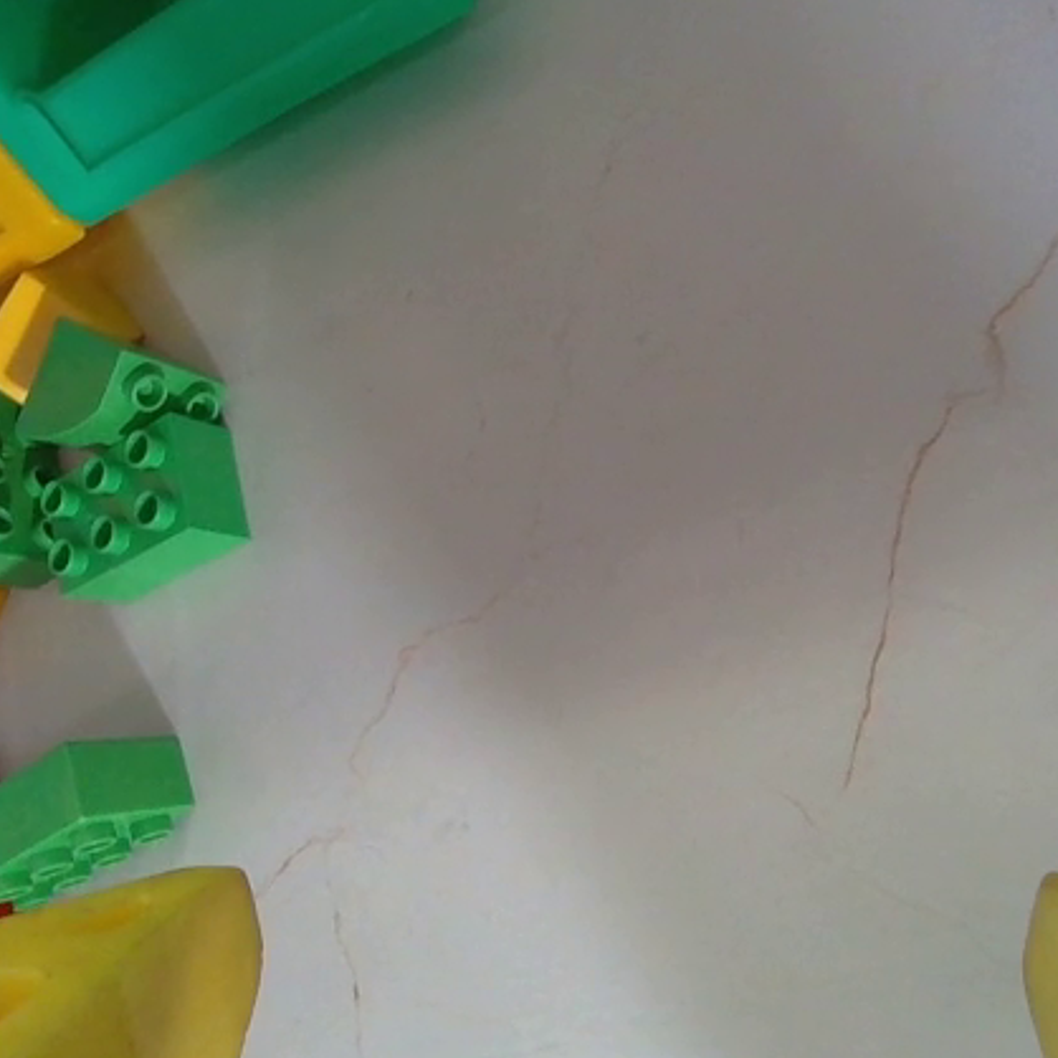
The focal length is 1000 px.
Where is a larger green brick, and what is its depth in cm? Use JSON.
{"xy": [148, 512], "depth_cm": 23.9}
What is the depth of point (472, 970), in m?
0.209
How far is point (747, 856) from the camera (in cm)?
18.7
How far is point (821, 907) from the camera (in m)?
0.180
